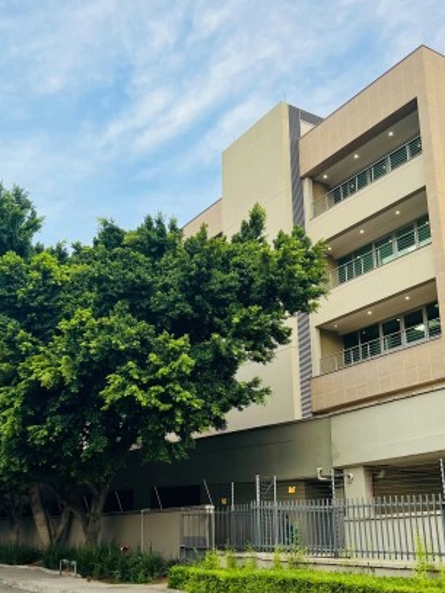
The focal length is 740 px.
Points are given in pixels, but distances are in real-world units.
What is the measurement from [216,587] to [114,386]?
5246mm

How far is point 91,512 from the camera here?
77.6ft

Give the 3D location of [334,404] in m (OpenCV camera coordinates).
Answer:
(4.07, 3.93, 26.91)

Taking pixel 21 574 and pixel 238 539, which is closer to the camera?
pixel 238 539

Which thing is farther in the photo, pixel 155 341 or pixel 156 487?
pixel 156 487

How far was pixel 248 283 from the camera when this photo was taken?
2116 cm

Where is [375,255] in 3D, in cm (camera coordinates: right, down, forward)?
(570, -150, 2810)

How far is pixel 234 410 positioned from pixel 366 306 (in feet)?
25.7

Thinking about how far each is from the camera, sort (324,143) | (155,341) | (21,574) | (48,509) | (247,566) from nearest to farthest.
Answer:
1. (247,566)
2. (155,341)
3. (21,574)
4. (324,143)
5. (48,509)

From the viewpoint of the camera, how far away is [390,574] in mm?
13551

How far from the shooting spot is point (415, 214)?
1050 inches

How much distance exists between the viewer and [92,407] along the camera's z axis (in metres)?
19.5

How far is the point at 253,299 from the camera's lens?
21.3m

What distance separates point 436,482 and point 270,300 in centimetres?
766

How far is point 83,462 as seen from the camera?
20.8 metres

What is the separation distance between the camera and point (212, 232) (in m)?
36.0

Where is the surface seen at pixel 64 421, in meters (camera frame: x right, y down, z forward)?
(-4.19, 3.33, 19.35)

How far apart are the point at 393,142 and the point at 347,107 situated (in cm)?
230

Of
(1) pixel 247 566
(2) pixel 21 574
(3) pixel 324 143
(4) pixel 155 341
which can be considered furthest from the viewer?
(3) pixel 324 143

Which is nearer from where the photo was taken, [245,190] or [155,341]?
[155,341]

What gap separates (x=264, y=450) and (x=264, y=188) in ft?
38.0

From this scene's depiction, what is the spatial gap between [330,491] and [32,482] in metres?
10.1

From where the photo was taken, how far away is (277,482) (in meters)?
25.9
